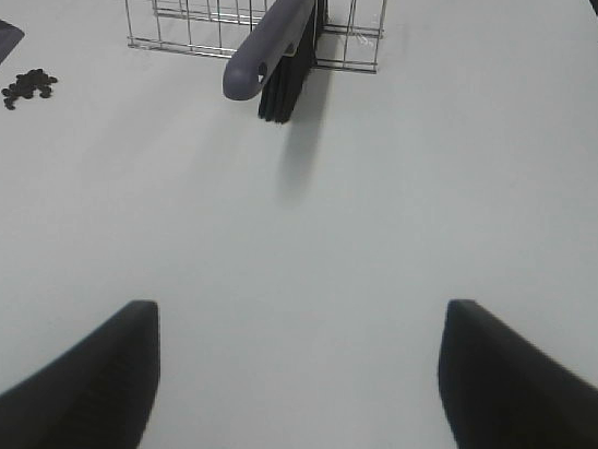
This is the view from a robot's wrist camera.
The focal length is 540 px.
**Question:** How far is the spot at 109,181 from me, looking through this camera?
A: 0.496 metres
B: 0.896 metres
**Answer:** A: 0.496 metres

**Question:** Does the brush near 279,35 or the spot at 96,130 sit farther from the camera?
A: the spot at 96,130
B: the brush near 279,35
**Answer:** A: the spot at 96,130

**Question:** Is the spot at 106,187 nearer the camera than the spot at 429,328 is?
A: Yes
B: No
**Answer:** B: No

